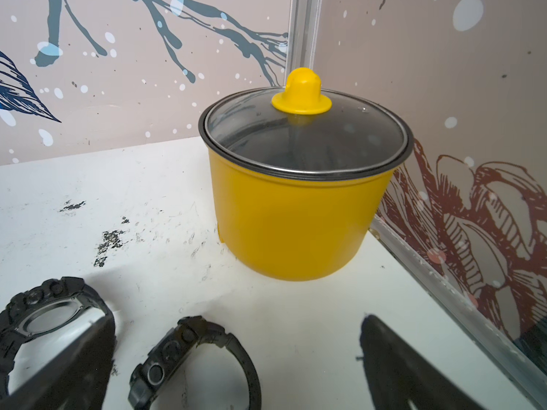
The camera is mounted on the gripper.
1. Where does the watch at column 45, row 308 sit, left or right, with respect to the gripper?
left
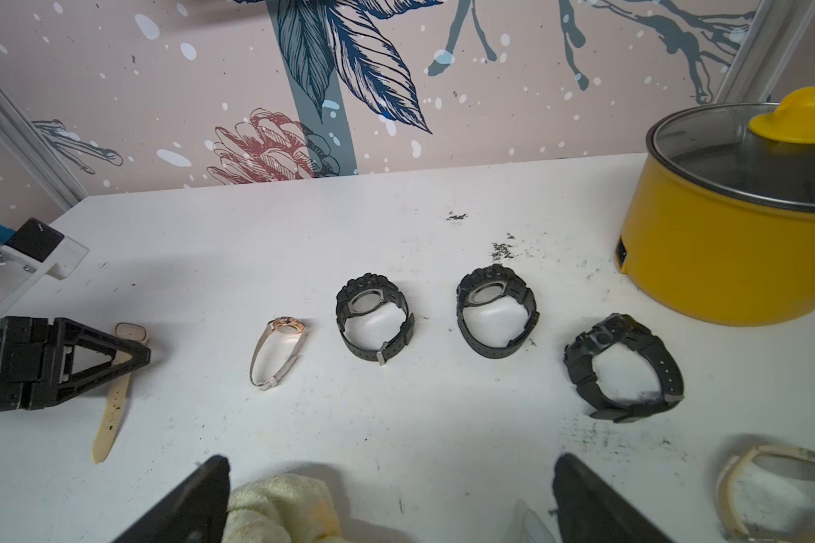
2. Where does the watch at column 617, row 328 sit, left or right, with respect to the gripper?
right
